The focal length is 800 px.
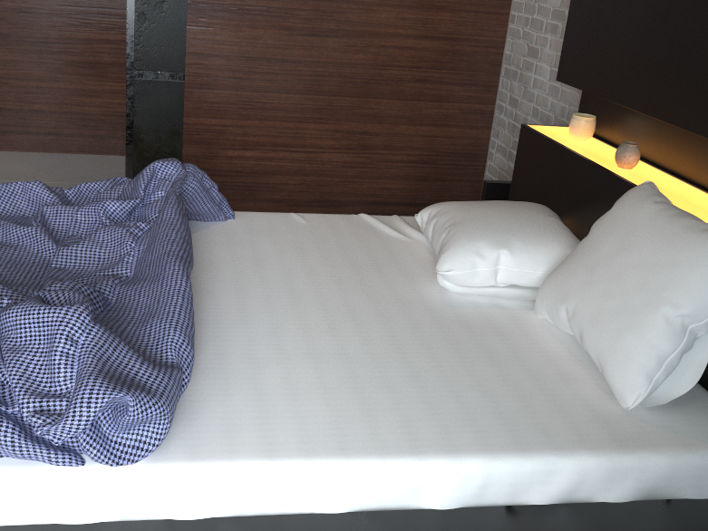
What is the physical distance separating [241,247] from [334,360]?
0.71 metres

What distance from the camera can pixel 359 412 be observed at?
65.4 inches

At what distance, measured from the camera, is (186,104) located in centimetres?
363

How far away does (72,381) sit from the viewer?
1.38 m

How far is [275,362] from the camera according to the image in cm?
182

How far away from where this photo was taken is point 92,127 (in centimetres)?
476

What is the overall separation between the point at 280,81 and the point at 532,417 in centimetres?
239

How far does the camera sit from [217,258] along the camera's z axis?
92.2 inches

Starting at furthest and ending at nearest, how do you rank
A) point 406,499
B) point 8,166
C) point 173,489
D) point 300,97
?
1. point 8,166
2. point 300,97
3. point 406,499
4. point 173,489

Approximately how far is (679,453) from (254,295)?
1068 mm

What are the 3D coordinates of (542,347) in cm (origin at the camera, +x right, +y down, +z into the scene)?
(47, 20, 203)

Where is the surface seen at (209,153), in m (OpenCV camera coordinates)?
(-0.68, -0.53, 3.74)

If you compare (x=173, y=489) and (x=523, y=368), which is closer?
(x=173, y=489)

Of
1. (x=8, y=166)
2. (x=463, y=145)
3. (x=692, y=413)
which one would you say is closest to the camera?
(x=692, y=413)

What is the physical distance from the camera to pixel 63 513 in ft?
4.61

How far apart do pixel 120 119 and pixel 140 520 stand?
374 centimetres

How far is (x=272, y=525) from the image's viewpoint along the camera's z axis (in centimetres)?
147

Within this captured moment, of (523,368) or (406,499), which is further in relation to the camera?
(523,368)

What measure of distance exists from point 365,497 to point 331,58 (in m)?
2.57

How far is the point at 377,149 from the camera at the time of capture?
390 centimetres

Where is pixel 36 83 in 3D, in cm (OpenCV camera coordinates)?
(-188, -107, 459)

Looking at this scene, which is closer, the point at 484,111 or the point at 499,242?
the point at 499,242

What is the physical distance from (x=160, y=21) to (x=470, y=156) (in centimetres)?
164
